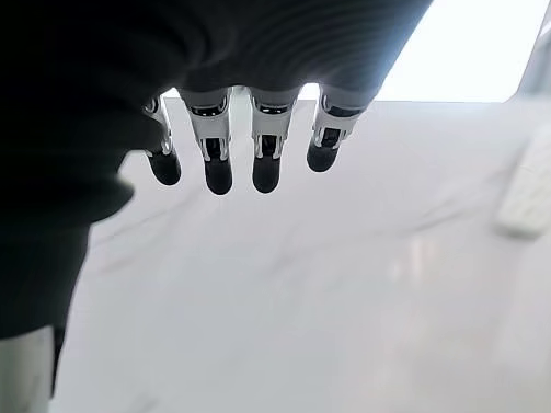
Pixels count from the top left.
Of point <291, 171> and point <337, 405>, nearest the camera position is point <337, 405>.
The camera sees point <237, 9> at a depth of 2.2 inches.
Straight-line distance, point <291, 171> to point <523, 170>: 17.8 inches.
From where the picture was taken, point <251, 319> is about 27.5 inches away.
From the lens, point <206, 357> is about 26.7 inches away.
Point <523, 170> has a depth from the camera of 26.6 inches.
